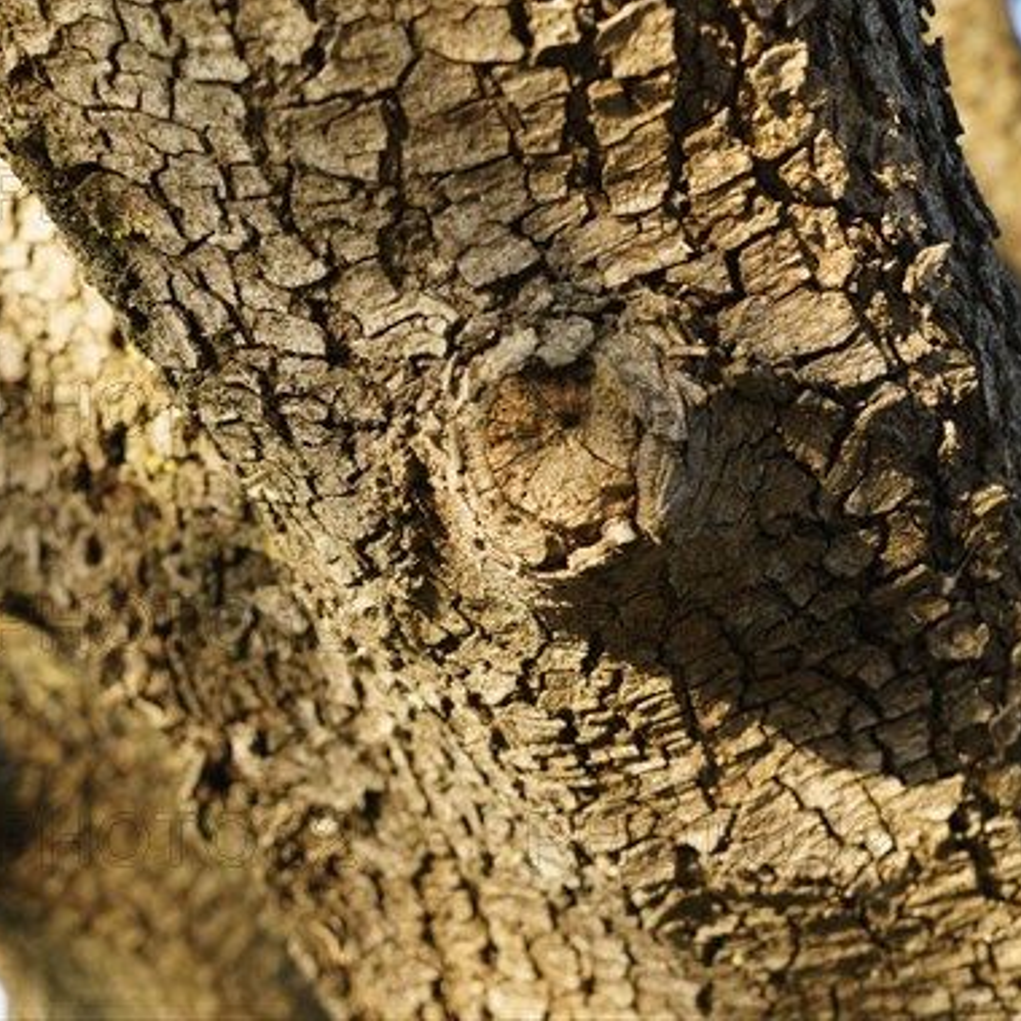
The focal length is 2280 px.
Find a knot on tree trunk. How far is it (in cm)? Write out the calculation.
Pixel: (576, 444)
Edge pixels: (544, 576), (605, 331)
Size in pixels = √((605 - 544)² + (576 - 331)²) = 252 px
Real size ≈ 7.5 cm
Distance = focal length · real size / size in pixels = 2280 · 7.5 / 252 = 67.9 cm
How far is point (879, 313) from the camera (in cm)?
70.2
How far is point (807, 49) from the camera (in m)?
0.663
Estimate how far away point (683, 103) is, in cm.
66.1
